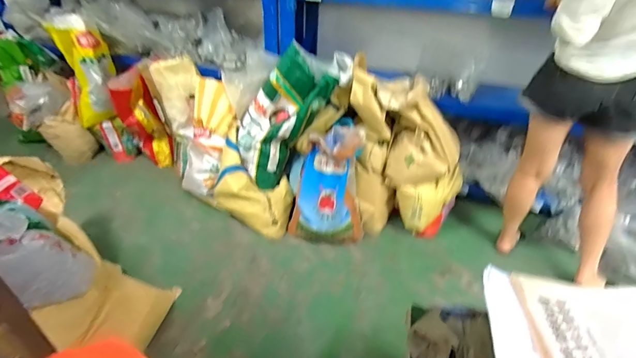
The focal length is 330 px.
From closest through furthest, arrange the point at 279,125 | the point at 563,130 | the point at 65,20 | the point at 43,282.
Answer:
the point at 43,282, the point at 563,130, the point at 279,125, the point at 65,20

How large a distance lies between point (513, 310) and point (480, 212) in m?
1.462

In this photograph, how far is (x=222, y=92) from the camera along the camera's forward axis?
5.001 feet

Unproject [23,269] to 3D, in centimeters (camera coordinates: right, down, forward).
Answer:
(-75.7, 23.3, 83.9)

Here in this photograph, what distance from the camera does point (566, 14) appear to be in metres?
0.929

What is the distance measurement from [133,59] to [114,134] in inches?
17.94

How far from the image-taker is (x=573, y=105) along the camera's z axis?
1077 mm

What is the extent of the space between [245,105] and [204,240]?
696mm

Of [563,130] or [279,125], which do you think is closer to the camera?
[563,130]

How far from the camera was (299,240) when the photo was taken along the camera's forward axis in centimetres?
155.5

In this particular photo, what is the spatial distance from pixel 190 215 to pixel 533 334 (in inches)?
63.49

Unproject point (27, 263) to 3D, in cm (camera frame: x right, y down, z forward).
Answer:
(-75.1, 21.7, 84.4)

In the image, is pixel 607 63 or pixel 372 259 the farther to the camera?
pixel 372 259

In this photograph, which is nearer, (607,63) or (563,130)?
(607,63)

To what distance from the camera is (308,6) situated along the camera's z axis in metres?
1.716

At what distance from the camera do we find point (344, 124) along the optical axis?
142.8 cm

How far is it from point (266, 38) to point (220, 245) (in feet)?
3.390

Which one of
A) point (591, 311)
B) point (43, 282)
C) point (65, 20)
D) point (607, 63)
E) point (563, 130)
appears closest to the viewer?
point (591, 311)

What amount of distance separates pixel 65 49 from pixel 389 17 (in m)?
1.589

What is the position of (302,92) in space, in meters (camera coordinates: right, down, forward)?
(-0.067, -0.380, 1.439)

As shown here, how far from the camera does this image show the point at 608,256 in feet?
4.923

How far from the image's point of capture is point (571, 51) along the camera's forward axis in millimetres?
1028

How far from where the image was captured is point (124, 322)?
3.640 ft
